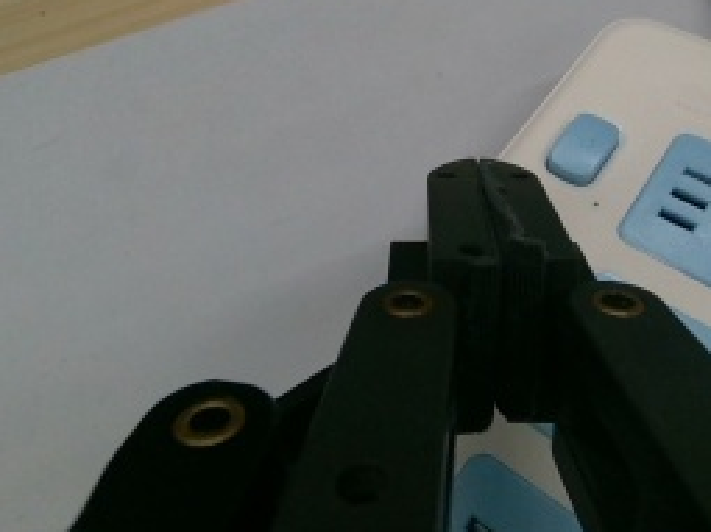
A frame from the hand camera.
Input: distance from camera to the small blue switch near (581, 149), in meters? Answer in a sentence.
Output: From the viewpoint of this photo, the small blue switch near (581, 149) is 0.135 meters away.
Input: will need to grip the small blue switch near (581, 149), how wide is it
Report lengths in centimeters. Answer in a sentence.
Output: To grasp the small blue switch near (581, 149), the gripper must open about 1.2 centimeters.
